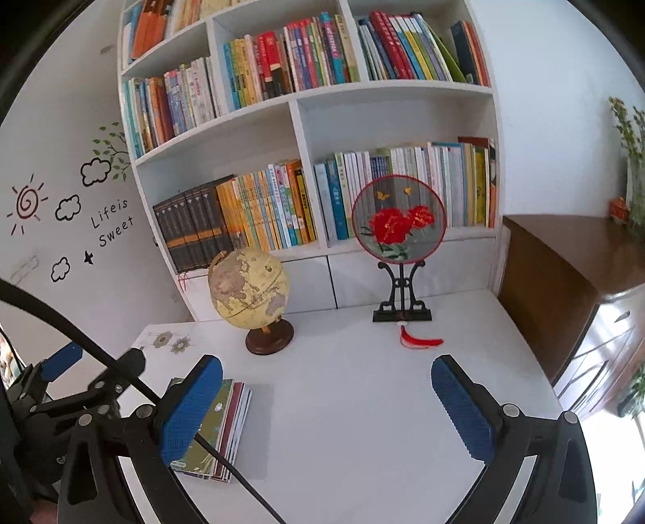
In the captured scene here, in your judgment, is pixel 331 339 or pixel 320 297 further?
pixel 320 297

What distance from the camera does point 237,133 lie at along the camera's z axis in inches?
25.68

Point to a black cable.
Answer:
(121, 373)

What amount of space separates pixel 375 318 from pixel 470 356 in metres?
0.268

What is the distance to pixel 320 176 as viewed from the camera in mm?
571

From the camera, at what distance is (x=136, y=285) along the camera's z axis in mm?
1581

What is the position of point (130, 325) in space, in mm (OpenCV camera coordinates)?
(-1498, 311, 1458)

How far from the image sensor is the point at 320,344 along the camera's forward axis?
61.6 cm

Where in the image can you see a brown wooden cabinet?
(564, 282)

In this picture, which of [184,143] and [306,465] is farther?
[184,143]

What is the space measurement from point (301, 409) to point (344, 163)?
56.6 cm

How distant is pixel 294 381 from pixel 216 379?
0.457 meters

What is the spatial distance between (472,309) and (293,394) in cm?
51.2

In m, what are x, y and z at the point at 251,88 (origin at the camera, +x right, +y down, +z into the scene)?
(-0.182, -0.485, 0.451)

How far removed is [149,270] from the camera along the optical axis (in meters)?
1.751

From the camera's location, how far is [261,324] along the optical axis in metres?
0.548

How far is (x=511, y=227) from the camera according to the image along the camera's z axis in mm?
506

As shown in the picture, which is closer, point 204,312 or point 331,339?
point 331,339

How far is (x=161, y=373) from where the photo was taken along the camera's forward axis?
591 millimetres
